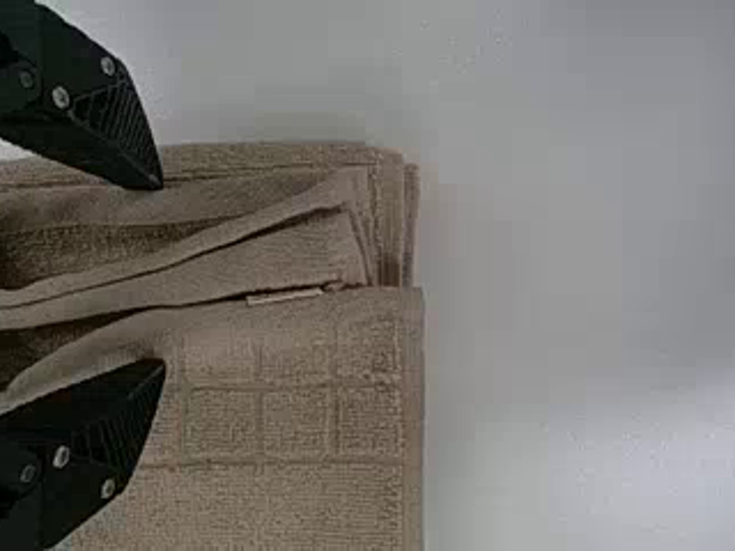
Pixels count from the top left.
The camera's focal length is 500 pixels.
How far is the spot at (x=612, y=405) away from the spot at (x=664, y=251), in millimetres? No need to be exact. Answer in JSON.
=> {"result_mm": 84}
How far is the spot at (x=506, y=237) away from the spot at (x=552, y=448), in millimetres? No need to be exact. Answer in JSON.
=> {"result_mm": 114}
How far is the spot at (x=442, y=251) away from the spot at (x=442, y=281), in millimetres? No need to be exact. Answer in JSON.
=> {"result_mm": 15}
